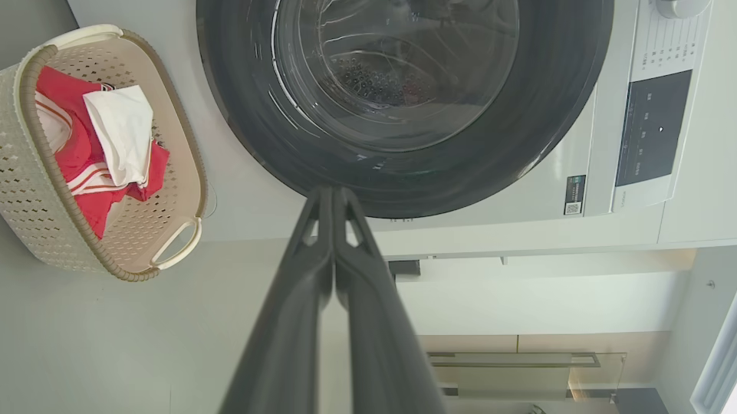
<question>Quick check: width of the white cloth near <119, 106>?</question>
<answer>2.7 inches.</answer>
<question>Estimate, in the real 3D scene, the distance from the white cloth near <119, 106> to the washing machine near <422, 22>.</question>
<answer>15.9 inches.</answer>
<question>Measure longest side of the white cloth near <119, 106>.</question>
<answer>4.9 inches.</answer>
